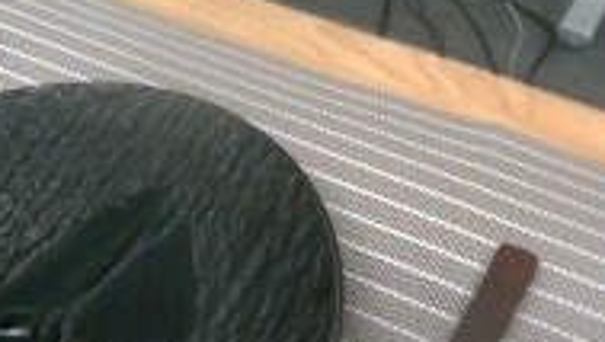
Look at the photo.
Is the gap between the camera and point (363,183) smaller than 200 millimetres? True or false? false
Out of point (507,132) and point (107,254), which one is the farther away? point (507,132)
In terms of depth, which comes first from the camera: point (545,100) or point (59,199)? point (59,199)
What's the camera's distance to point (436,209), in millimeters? around 284 millimetres
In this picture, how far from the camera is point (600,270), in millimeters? around 258 millimetres
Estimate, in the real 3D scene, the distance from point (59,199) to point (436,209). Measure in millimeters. around 148 millimetres
